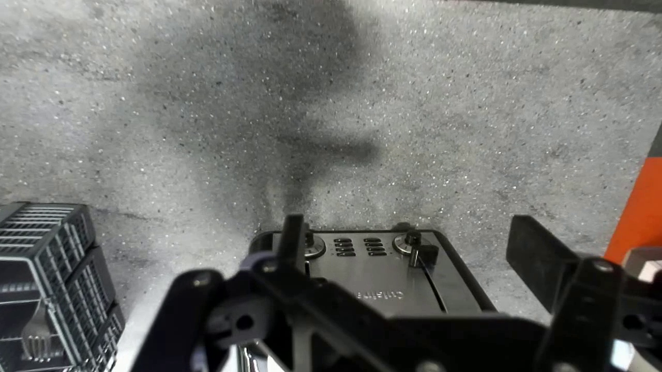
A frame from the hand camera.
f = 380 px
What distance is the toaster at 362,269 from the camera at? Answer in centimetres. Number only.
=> 45.6
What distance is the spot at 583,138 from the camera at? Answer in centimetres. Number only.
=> 52.5
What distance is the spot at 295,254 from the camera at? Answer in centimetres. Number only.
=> 12.7
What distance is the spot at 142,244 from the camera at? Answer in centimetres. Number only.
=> 50.3
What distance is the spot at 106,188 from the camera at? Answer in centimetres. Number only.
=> 46.1
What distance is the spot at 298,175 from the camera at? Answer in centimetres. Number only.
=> 48.8
